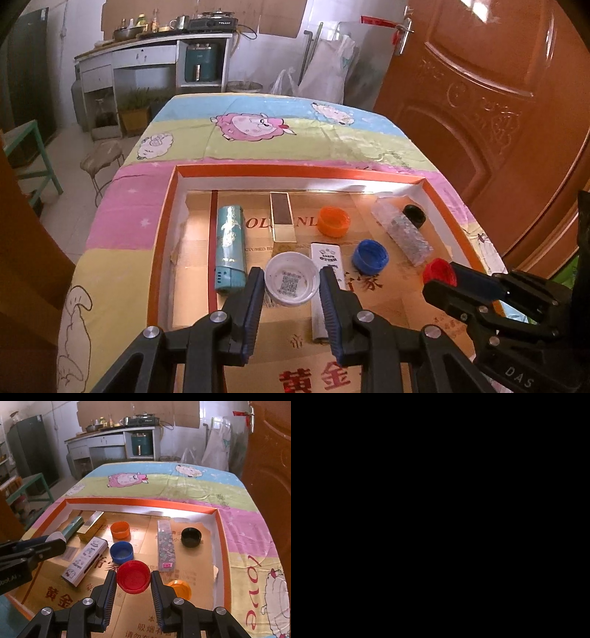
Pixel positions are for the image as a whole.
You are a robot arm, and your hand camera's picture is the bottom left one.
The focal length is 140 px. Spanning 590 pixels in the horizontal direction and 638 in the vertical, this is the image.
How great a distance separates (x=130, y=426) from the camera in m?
1.279

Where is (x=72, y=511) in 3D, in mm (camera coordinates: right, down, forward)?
(-161, -21, 282)

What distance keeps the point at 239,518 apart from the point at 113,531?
24.6cm

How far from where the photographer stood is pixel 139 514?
0.252 m

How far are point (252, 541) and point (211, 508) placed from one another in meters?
0.100

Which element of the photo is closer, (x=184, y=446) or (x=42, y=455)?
(x=184, y=446)

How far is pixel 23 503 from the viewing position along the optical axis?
1.361 metres

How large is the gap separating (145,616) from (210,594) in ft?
0.261

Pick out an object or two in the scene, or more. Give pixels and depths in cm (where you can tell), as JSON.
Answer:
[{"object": "blue cap", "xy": [121, 552], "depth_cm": 17.9}, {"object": "black cap", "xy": [191, 537], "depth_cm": 19.2}, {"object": "red cap", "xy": [134, 579], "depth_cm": 11.5}, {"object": "white printed box", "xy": [86, 562], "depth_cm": 16.0}, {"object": "clear patterned box", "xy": [166, 546]}, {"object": "kitchen counter", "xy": [110, 436], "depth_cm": 136.7}]

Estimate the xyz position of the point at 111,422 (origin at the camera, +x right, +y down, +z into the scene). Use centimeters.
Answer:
(-44.8, -142.8, 165.4)

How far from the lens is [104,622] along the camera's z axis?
0.059 m

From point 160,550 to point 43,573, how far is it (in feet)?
0.581

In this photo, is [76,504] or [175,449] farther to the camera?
[175,449]

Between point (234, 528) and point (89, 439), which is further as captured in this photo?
point (89, 439)

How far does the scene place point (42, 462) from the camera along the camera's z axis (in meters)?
1.892

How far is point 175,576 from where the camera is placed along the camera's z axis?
0.156 m

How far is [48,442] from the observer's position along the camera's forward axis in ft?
6.229

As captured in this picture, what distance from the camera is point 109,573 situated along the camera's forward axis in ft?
0.346
